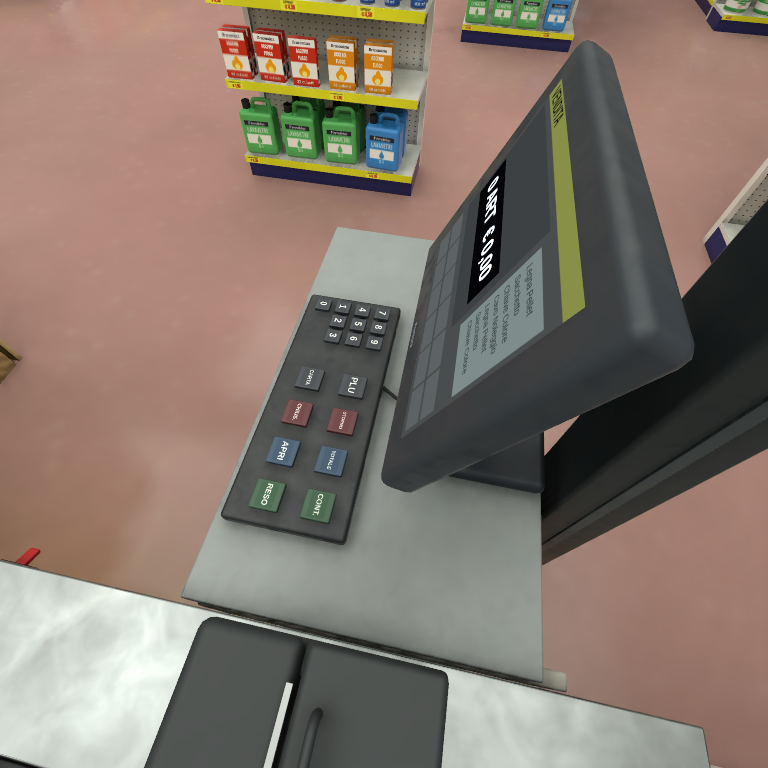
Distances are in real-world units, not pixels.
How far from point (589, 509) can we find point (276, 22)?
9.061ft

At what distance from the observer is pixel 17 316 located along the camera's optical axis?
1.854 m

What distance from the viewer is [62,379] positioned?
1673mm

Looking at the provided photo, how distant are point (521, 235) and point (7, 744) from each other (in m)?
0.699

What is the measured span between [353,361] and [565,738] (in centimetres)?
53.1

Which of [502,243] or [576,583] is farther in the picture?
[576,583]

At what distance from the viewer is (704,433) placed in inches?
14.11

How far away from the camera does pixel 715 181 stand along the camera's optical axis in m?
2.609

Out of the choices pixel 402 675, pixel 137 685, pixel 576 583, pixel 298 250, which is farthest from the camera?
pixel 298 250

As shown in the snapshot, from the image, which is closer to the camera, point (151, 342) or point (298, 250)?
point (151, 342)

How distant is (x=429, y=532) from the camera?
0.548 metres

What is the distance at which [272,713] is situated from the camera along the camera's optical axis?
1.047ft

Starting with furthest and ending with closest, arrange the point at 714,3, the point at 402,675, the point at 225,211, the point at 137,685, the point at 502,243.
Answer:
1. the point at 714,3
2. the point at 225,211
3. the point at 137,685
4. the point at 502,243
5. the point at 402,675

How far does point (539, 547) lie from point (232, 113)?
351.5cm

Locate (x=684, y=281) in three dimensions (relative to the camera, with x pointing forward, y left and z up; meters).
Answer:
(2.083, -1.535, 0.524)

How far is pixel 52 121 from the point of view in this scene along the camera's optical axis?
9.323ft

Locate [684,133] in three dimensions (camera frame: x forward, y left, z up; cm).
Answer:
(295.2, -217.5, 181.3)

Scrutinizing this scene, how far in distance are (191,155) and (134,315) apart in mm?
1397

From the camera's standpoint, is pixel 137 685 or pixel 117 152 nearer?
pixel 137 685

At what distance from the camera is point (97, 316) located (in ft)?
6.118

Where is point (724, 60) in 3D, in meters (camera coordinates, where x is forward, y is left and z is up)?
(3.738, -3.121, 2.965)

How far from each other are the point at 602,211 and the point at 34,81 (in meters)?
4.667

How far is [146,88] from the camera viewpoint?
3157 mm
